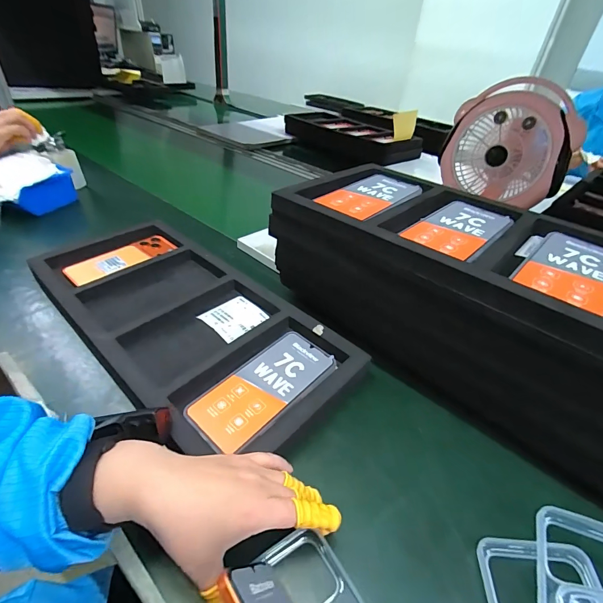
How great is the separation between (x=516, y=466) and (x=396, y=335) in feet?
0.57

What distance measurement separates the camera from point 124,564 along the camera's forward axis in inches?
10.59

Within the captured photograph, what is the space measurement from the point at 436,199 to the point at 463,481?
327mm

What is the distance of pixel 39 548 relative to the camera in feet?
0.71

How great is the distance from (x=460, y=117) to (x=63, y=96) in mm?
1683

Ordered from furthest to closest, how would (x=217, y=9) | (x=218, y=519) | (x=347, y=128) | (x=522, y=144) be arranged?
(x=217, y=9) > (x=347, y=128) > (x=522, y=144) > (x=218, y=519)

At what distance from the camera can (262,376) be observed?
15.44 inches

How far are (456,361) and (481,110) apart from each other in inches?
25.33

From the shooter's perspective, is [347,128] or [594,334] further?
[347,128]

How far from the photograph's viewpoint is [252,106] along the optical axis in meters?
1.89

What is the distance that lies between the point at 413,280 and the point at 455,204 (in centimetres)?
16.7

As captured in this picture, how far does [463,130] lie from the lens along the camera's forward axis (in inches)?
31.14

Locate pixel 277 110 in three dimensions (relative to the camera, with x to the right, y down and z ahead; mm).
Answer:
(-123, -970, 1761)

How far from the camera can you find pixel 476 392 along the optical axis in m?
0.36

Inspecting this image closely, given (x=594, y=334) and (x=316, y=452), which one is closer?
(x=594, y=334)

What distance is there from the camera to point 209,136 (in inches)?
49.02

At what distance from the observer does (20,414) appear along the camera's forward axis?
0.26 meters

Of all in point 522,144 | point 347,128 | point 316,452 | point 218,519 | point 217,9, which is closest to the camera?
point 218,519

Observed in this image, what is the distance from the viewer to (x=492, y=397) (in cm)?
34.9

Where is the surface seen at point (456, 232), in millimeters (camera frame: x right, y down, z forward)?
(171, -76, 383)

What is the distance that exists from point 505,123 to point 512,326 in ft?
2.18

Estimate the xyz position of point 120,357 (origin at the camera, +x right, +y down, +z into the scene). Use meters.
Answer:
(-0.207, 0.064, 0.398)

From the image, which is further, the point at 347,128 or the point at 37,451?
the point at 347,128
